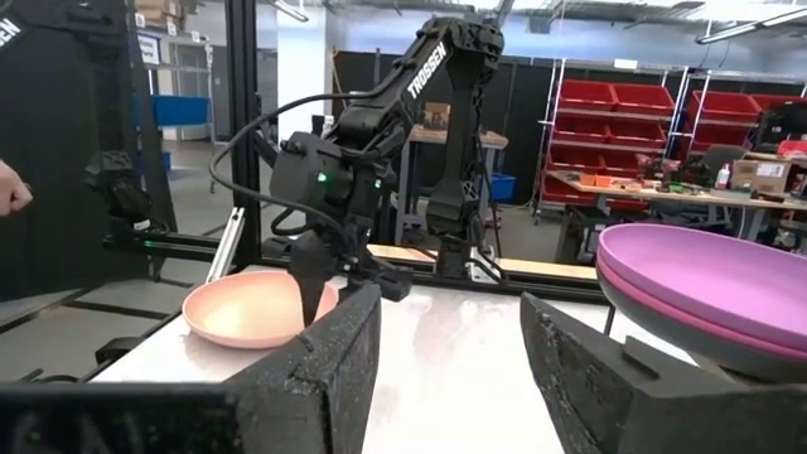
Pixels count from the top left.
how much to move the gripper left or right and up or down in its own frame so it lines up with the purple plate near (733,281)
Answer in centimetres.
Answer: It's 27.7 centimetres right and 11.2 centimetres down.
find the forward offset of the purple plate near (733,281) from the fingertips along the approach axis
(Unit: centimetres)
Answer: Around 22.1 centimetres forward.
